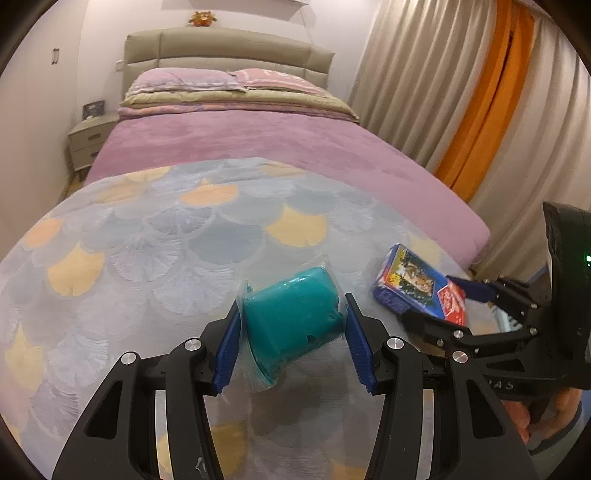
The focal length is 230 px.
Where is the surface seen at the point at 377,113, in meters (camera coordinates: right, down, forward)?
(0.850, -1.388, 2.007)

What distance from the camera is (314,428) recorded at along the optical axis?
0.320 ft

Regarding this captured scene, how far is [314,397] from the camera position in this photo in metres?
0.112

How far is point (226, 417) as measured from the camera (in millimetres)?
92

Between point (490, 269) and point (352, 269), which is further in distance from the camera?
point (490, 269)

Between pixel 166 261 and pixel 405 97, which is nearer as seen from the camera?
pixel 166 261

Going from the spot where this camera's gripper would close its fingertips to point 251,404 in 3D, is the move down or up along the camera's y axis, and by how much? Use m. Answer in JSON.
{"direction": "down", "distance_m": 0.053}

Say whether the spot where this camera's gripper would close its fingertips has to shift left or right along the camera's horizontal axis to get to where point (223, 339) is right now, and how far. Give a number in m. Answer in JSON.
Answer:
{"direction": "left", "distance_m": 0.029}

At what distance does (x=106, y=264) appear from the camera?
126mm

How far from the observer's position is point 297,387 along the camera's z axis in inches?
4.49

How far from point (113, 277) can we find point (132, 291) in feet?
0.071

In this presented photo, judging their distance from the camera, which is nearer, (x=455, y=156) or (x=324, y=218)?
(x=324, y=218)

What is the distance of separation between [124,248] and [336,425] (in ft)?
0.629

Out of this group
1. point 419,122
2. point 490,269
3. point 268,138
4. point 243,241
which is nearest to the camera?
point 243,241

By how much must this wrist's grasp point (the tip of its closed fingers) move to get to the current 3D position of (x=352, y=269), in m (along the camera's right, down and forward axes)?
(0.048, -0.014, 0.058)

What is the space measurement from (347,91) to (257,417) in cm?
292.2

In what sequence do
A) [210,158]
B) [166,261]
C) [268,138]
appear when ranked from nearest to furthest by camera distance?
[166,261], [210,158], [268,138]

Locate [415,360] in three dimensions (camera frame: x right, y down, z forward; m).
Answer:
(0.042, 0.041, 0.065)

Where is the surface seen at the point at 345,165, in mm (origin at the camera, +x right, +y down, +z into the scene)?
(193, -316, 856)

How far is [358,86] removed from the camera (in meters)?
2.126

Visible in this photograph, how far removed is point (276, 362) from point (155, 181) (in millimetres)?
217

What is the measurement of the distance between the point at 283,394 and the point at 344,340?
0.055m

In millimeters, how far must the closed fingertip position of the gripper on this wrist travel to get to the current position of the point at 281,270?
42

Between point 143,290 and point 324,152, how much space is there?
0.920 meters

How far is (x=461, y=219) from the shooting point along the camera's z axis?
2.823ft

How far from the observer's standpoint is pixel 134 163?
56.9cm

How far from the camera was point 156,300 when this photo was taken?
12.4 cm
